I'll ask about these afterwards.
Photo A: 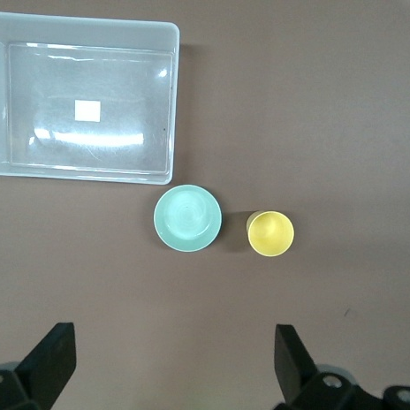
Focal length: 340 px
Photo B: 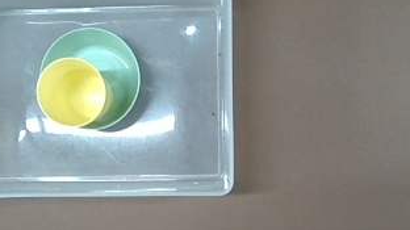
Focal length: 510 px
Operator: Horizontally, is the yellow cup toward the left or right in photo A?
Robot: right
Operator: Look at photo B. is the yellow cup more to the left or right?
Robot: left
